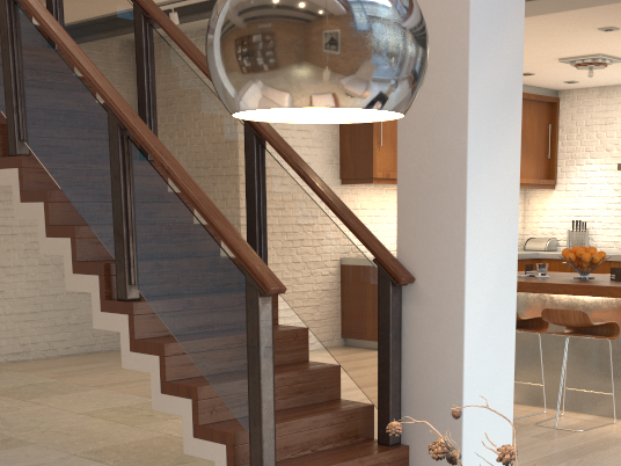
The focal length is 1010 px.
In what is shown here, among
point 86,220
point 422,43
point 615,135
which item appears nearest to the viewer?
point 422,43

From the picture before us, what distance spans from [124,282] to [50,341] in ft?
16.3

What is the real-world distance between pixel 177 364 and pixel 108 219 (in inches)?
34.4

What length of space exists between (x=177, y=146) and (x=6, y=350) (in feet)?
13.5

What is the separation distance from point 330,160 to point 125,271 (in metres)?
5.36

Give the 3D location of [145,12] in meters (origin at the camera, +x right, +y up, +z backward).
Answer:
(-0.99, 1.31, -6.57)

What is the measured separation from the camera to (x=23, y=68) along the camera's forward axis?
5.94 meters

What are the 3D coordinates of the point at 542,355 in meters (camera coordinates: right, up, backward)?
(1.64, -0.85, -7.05)

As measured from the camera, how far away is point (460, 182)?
16.3 feet

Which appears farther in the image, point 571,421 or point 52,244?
point 571,421

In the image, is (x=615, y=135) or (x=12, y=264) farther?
(x=615, y=135)

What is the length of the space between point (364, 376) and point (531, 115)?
7.54m

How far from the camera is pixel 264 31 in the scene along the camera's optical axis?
54.6 inches

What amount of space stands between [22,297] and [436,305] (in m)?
5.74

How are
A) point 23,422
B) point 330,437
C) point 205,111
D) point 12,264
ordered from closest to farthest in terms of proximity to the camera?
1. point 330,437
2. point 205,111
3. point 23,422
4. point 12,264

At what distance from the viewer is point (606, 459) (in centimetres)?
548

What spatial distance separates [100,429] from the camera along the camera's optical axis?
6486mm

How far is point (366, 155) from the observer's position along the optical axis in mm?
10239

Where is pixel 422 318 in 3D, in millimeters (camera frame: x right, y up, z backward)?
(569, -429, -5142)

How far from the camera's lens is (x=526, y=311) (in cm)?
715

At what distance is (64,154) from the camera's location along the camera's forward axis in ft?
18.7

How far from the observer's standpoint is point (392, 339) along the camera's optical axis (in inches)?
204

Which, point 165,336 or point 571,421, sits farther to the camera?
point 571,421
